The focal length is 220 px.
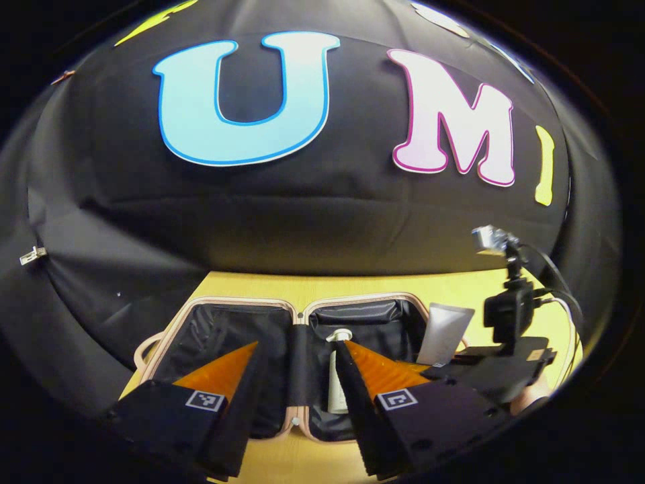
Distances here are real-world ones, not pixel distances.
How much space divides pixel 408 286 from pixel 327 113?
478mm

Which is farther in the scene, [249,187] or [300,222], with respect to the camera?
[300,222]

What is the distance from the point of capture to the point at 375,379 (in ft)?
0.29

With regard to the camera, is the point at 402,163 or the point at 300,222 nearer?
the point at 402,163

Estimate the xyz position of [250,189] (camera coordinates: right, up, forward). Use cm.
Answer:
(-12.1, 10.1, 34.6)

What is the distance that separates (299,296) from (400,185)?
13.72 inches

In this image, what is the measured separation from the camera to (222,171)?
31.5cm

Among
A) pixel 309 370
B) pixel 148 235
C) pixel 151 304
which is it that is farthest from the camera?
pixel 151 304

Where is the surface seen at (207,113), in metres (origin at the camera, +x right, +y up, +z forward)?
(-0.173, 0.231, 0.248)

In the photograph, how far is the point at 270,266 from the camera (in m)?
0.51

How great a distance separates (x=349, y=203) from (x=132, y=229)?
1.595 ft

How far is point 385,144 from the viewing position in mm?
319

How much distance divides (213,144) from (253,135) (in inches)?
2.66

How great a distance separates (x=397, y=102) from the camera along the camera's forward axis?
27.5cm

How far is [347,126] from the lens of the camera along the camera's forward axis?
0.980ft

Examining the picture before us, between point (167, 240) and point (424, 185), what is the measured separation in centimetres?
56.1

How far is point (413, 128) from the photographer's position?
0.30m

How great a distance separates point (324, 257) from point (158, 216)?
37.9 centimetres

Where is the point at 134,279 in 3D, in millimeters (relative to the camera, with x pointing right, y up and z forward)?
(-523, -116, 428)

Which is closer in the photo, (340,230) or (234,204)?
(234,204)

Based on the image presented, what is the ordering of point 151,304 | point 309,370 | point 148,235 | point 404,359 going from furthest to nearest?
point 151,304
point 148,235
point 404,359
point 309,370

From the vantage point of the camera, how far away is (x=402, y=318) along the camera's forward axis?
39.0cm

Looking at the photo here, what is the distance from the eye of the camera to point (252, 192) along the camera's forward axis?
1.145 ft
